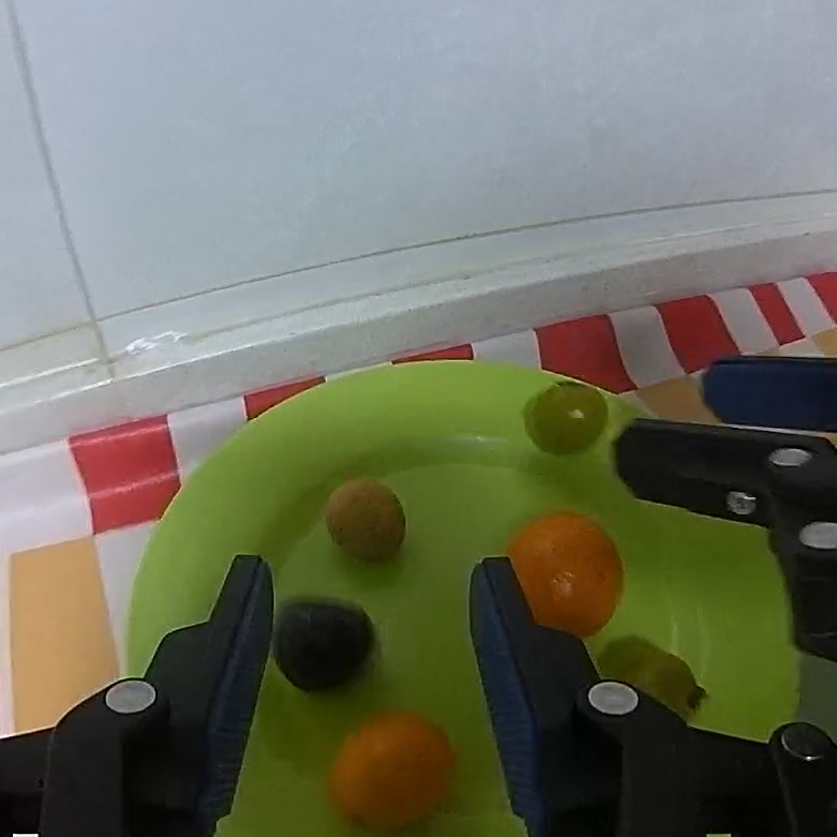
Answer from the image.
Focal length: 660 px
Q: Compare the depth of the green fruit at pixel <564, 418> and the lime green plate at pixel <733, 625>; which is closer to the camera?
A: The lime green plate is nearer the lens.
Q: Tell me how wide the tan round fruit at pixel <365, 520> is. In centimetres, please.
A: That'd be about 2.6 cm.
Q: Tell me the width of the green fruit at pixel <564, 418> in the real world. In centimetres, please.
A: Just about 3.2 cm.
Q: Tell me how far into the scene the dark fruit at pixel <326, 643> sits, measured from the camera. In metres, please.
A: I'd estimate 0.178 m.
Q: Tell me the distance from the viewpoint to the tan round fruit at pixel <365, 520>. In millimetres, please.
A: It's roughly 215 mm from the lens.
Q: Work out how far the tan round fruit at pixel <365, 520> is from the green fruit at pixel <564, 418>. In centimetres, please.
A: Just about 8.2 cm.
